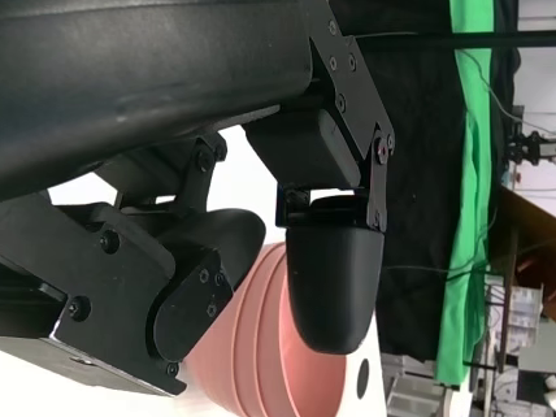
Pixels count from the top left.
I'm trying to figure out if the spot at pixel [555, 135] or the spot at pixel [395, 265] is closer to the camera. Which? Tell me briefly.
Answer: The closer one is the spot at pixel [395, 265].
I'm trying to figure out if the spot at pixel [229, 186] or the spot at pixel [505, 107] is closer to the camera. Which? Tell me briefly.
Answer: The closer one is the spot at pixel [229, 186].
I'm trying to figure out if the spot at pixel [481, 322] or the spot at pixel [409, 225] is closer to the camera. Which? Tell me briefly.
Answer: The closer one is the spot at pixel [409, 225].
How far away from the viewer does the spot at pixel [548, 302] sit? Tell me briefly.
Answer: Roughly 116.9 cm from the viewpoint.
